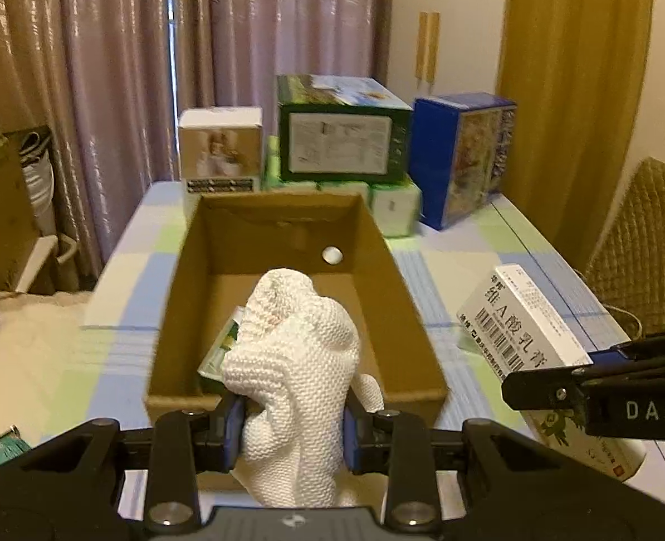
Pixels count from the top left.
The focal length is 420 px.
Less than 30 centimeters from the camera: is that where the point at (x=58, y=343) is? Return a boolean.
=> false
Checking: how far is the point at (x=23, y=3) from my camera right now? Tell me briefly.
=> 103.9 centimeters.
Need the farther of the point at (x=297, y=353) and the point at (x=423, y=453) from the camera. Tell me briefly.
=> The point at (x=297, y=353), by depth.
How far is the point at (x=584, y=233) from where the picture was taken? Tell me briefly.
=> Maybe 110.9 centimeters.
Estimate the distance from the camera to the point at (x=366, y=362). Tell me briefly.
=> About 47.0 centimeters from the camera.
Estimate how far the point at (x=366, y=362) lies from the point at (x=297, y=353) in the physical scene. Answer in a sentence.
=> That's roughly 35.6 centimeters.
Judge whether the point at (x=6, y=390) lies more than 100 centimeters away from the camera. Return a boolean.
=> false
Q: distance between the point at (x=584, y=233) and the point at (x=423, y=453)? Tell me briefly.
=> Just about 128.9 centimeters.
